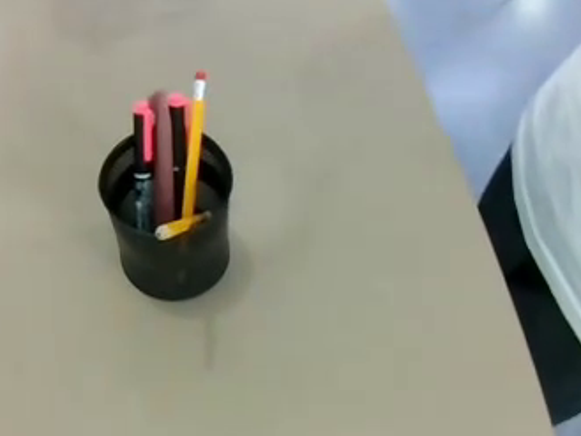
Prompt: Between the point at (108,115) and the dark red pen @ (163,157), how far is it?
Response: The distance is about 161 millimetres.

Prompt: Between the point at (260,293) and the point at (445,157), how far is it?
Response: The distance is about 206 millimetres.

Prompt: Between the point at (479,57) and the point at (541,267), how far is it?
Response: The distance is about 1521 millimetres.

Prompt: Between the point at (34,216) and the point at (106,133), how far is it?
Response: The distance is about 95 millimetres.

